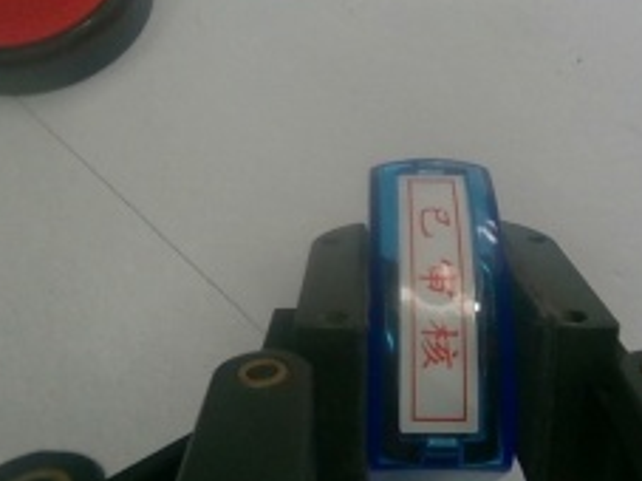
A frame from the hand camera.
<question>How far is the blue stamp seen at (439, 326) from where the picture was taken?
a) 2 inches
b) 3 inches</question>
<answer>b</answer>
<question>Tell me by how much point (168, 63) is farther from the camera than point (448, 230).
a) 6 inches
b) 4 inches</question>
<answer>b</answer>
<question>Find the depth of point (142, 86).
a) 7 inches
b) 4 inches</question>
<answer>a</answer>
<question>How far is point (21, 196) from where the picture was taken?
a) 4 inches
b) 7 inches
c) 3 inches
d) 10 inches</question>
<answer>b</answer>
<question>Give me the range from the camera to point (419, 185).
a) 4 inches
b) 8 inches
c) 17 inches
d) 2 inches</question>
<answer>a</answer>
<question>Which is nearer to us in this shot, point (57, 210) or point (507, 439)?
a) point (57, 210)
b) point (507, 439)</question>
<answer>b</answer>
